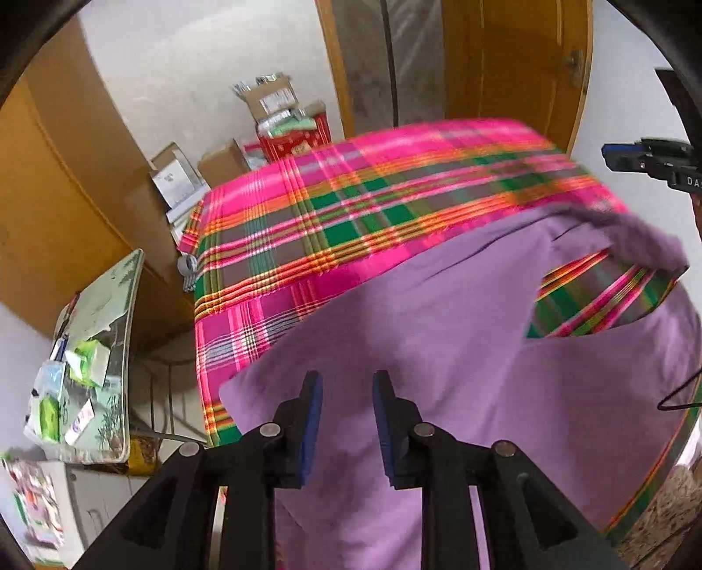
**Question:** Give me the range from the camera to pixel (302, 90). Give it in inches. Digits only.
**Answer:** 35.8

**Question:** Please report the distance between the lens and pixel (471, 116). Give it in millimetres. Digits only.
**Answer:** 1216

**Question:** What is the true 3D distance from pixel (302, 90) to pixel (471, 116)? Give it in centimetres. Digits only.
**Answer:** 102.9

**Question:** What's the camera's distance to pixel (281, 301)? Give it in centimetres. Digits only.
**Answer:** 28.2

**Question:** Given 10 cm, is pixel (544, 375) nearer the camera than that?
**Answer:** No.

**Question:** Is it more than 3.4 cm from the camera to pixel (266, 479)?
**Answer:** Yes.

